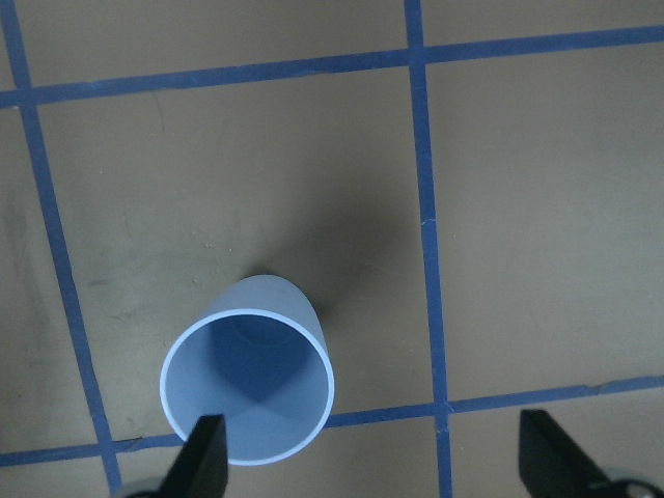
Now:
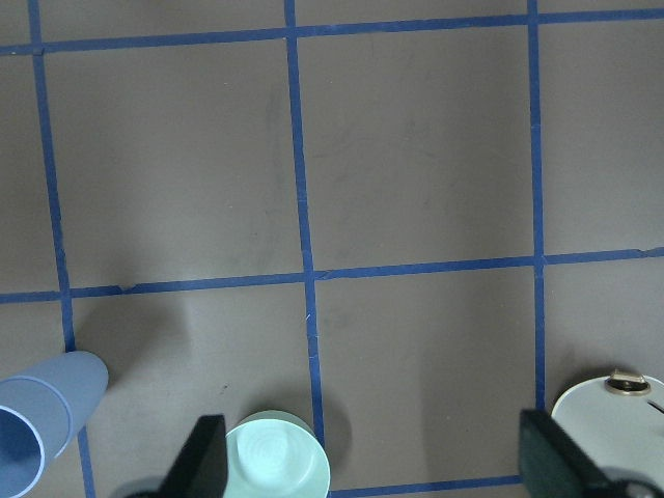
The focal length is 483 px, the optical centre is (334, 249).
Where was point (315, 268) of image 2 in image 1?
[115, 437]
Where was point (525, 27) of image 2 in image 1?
[405, 69]
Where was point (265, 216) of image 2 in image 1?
[28, 371]
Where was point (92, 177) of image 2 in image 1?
out of view
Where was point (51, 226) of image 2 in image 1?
out of view
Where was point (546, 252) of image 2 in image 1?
[451, 397]
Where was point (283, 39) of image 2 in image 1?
[15, 109]
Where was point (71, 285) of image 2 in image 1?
out of view
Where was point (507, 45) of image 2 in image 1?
[378, 99]
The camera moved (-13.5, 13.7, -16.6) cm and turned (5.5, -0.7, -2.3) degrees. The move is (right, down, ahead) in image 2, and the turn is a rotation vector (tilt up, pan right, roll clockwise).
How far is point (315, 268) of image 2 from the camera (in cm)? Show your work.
Same point in image 1: (115, 437)
Lens distortion: small
Corrected for the turn = (115, 437) rotated by (-5.5, 0.7, 2.3) degrees = (104, 482)
Shift in y = 482 - 268 = 214 px
Pixels from centre = 482 - 249 = 233 px
Depth = (focal length · move down - pixels from centre · move ahead) / shift = (483 · 13.7 - 233 · (-16.6)) / 214 = (6617.1 - (-3867.8)) / 214 = 10484.9 / 214 = 49.0 cm
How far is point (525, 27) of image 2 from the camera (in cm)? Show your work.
Same point in image 1: (405, 69)
Lens distortion: small
Corrected for the turn = (405, 69) rotated by (-5.5, 0.7, 2.3) degrees = (415, 123)
Shift in x = 415 - 525 = -110 px
Pixels from centre = 415 - 334 = 81 px
Depth = (focal length · move right - pixels from centre · move ahead) / shift = (483 · (-13.5) - 81 · (-16.6)) / (-110) = (-6520.5 - (-1344.6)) / (-110) = -5175.9 / (-110) = 47.1 cm
